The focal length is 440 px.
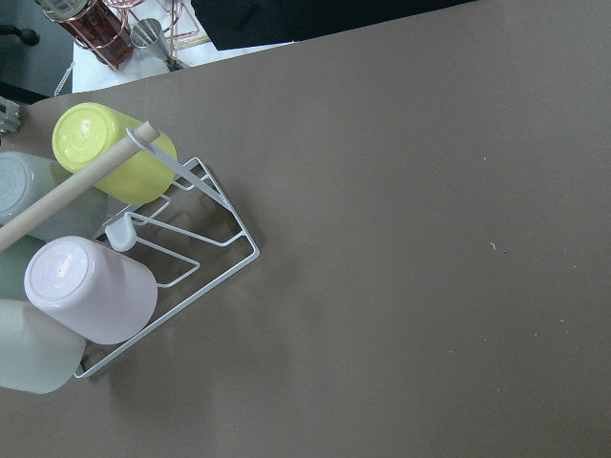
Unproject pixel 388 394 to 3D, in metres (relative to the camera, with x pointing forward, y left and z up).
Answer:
(0.401, -0.074, -0.147)

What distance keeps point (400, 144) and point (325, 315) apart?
18.8 centimetres

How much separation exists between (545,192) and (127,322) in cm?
38.7

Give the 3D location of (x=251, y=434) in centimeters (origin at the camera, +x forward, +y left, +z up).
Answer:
(41.7, 5.1, -19.1)

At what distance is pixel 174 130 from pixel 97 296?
0.251 m

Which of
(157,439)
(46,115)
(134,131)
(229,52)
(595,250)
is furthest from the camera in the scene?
(229,52)

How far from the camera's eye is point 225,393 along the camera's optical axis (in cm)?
43.1

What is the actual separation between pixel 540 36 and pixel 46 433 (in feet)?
2.136

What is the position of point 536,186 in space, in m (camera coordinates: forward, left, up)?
(0.415, -0.215, 0.042)

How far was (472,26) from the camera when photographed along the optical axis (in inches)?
18.30

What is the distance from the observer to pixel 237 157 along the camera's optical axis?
1.594 feet

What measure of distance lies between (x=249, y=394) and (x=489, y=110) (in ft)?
1.195

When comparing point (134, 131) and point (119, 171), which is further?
point (119, 171)

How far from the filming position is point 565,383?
1.227ft

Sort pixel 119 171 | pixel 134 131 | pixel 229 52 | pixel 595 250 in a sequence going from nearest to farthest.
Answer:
pixel 134 131 < pixel 119 171 < pixel 595 250 < pixel 229 52

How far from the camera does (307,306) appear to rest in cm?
43.4

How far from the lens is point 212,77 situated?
0.515 metres

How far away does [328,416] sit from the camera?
407mm

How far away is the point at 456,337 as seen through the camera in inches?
15.74

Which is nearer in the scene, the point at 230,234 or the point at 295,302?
the point at 295,302

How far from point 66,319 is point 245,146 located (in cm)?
25.2

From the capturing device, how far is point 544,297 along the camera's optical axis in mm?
392
